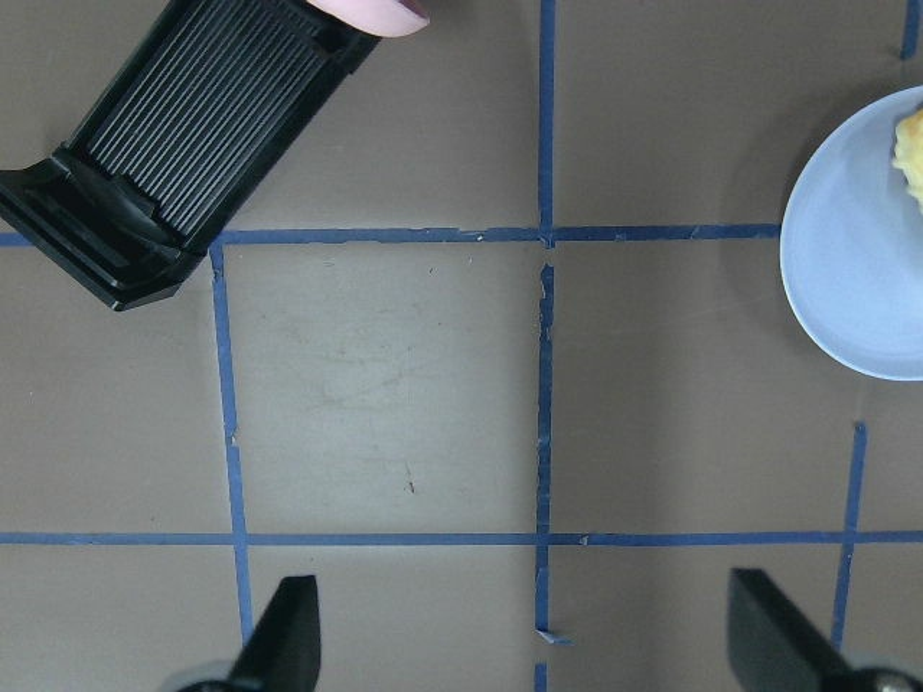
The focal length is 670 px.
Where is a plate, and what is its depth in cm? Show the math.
Location: (851, 253)
Edges: (851, 117), (851, 366)
Apparent span = 366 − 117 = 249 px
Real span ≈ 17.0 cm
Depth = focal length × real span / apparent span = 670 × 17.0 / 249 = 45.7 cm
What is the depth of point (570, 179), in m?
0.473
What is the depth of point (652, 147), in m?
0.467
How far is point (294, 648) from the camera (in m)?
0.127
